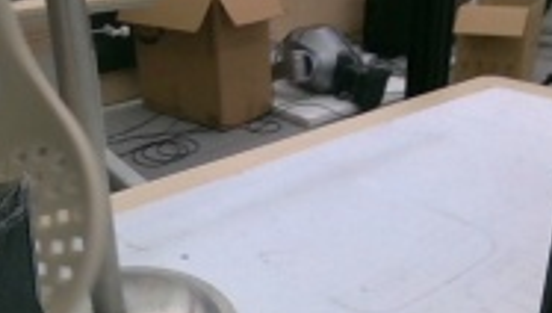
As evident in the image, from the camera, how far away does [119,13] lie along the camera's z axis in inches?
99.10

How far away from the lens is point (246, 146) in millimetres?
2393

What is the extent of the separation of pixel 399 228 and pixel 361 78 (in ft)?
7.250

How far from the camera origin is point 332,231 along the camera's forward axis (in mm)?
483

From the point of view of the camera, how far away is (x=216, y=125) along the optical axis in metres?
2.549

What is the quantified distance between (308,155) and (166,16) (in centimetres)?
187.9

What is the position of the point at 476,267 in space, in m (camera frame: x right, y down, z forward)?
(0.133, 0.074, 0.436)

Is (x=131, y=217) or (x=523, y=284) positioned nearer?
(x=523, y=284)

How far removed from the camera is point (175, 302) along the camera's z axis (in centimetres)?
38.8

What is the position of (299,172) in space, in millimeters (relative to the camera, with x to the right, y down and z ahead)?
(20, 15, 586)

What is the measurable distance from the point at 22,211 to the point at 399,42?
139.56 inches

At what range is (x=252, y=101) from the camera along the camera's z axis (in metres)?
2.604

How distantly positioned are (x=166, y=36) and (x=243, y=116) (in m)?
0.443

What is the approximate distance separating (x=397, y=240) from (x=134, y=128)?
7.323ft

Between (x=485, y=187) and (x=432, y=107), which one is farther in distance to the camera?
(x=432, y=107)

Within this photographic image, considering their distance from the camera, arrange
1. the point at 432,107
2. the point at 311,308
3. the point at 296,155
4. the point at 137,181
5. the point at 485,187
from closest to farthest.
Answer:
the point at 311,308 < the point at 485,187 < the point at 296,155 < the point at 432,107 < the point at 137,181

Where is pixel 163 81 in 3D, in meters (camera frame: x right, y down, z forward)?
(-0.478, -0.315, 2.679)

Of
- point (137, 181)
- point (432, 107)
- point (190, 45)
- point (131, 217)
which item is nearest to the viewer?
point (131, 217)

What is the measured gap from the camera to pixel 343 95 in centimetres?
277.7

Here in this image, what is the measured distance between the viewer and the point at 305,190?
0.550 metres

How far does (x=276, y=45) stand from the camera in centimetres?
310.0

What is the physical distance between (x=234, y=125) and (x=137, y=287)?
2.187 m
